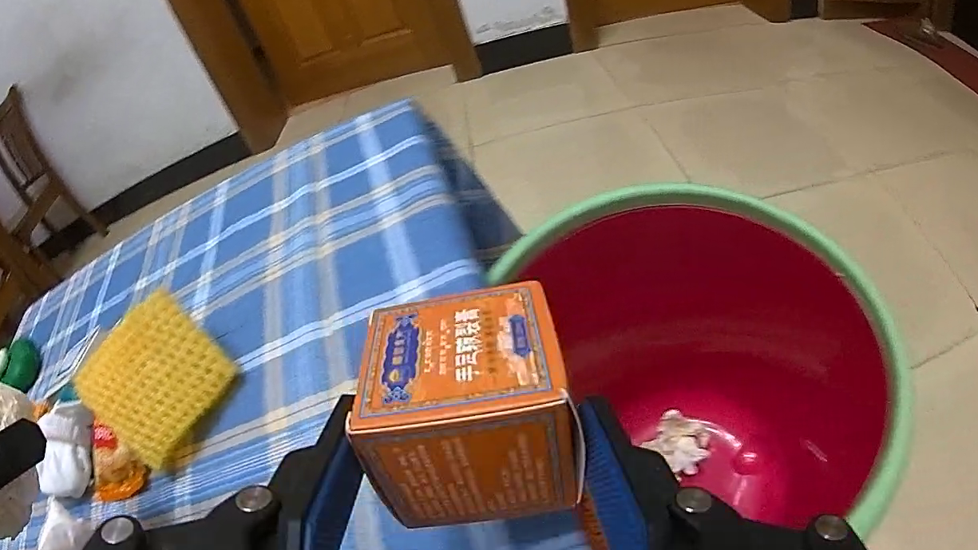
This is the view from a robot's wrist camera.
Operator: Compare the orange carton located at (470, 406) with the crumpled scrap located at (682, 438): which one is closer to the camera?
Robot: the orange carton
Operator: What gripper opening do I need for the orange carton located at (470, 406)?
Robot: roughly 4.7 centimeters
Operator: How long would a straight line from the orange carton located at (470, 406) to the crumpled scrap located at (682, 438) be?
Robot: roughly 36.3 centimeters
